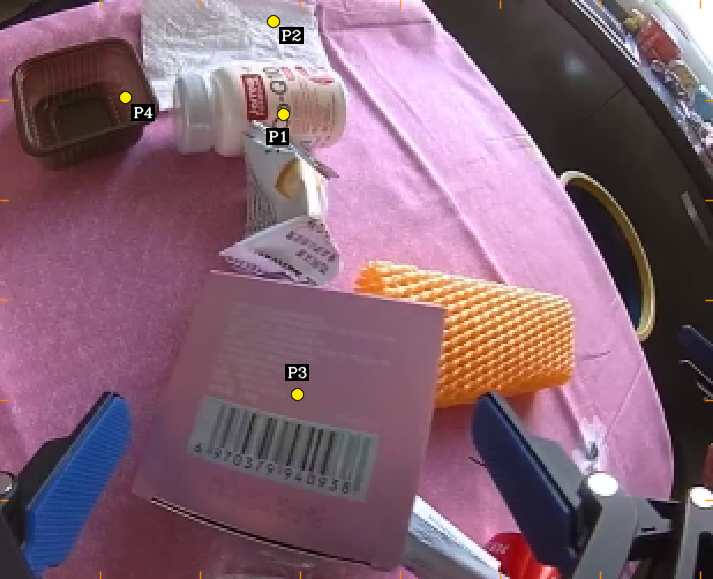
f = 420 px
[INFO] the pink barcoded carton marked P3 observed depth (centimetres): 10.5
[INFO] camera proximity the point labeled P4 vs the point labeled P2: point labeled P4
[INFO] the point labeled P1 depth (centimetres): 17.8
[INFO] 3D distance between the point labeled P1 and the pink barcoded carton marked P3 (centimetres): 13.2
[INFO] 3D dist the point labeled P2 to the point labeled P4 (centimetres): 12.6
